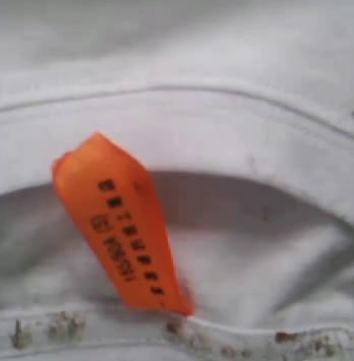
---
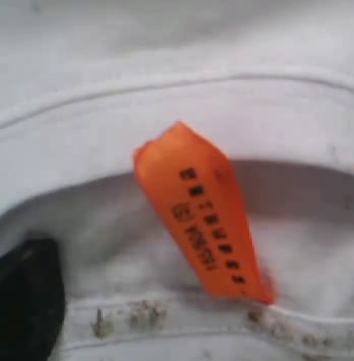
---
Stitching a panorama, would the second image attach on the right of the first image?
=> no
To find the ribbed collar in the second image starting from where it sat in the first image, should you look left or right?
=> right
